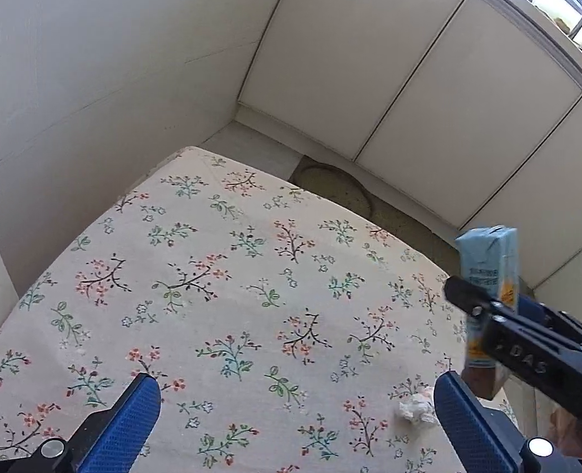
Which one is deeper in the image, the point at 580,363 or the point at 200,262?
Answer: point at 200,262
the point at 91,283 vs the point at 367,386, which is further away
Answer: point at 367,386
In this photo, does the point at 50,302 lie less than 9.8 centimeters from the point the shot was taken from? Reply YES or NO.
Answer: NO.
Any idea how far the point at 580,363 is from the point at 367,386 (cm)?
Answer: 23.7
